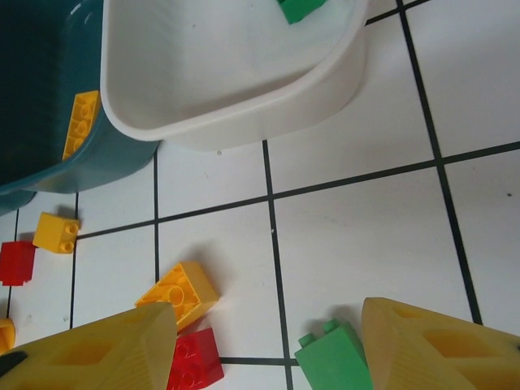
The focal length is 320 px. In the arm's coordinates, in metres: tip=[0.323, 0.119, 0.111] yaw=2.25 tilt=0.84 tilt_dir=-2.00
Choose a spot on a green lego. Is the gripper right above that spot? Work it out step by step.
Green lego: pixel (331, 359)
Where the gripper would land: (346, 300)
Gap right in the picture ≈ -0.008 m
Gap up in the picture ≈ -0.029 m
Picture right, in the arm's axes = (cos(yaw), sin(yaw)) = (cos(2.25), sin(2.25)) = (-0.628, 0.778)
Picture up, in the arm's axes = (-sin(yaw), cos(yaw)) = (-0.778, -0.628)
Move = gap right × picture right + gap up × picture up = -0.008 × (-0.628, 0.778) + (-0.029) × (-0.778, -0.628) = (0.028, 0.012) m
Target = tip + move = (0.323, 0.119) + (0.028, 0.012) = (0.351, 0.131) m
Distance to move = √(0.028² + 0.012²) = 0.030 m
Lined up (within 0.02 m)? 0.030 ≥ 0.02, so no
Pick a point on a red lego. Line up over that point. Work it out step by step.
Red lego: pixel (17, 255)
Where the gripper would land: (346, 300)
Gap right in the picture ≈ -0.307 m
Gap up in the picture ≈ 0.041 m
Picture right, in the arm's axes = (cos(yaw), sin(yaw)) = (cos(2.25), sin(2.25)) = (-0.628, 0.778)
Picture up, in the arm's axes = (-sin(yaw), cos(yaw)) = (-0.778, -0.628)
Move = gap right × picture right + gap up × picture up = -0.307 × (-0.628, 0.778) + 0.041 × (-0.778, -0.628) = (0.161, -0.265) m
Target = tip + move = (0.323, 0.119) + (0.161, -0.265) = (0.484, -0.146) m
Distance to move = √(0.161² + (-0.265)²) = 0.310 m
Already lined up (within 0.02 m)? 0.310 ≥ 0.02, so no
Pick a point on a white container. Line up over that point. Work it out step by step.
White container: pixel (206, 75)
Where the gripper would land: (346, 300)
Gap right in the picture ≈ -0.090 m
Gap up in the picture ≈ 0.168 m
Picture right, in the arm's axes = (cos(yaw), sin(yaw)) = (cos(2.25), sin(2.25)) = (-0.628, 0.778)
Picture up, in the arm's axes = (-sin(yaw), cos(yaw)) = (-0.778, -0.628)
Move = gap right × picture right + gap up × picture up = -0.090 × (-0.628, 0.778) + 0.168 × (-0.778, -0.628) = (-0.074, -0.176) m
Target = tip + move = (0.323, 0.119) + (-0.074, -0.176) = (0.249, -0.057) m
Distance to move = √((-0.074)² + (-0.176)²) = 0.191 m
Already lined up (within 0.02 m)? 0.191 ≥ 0.02, so no
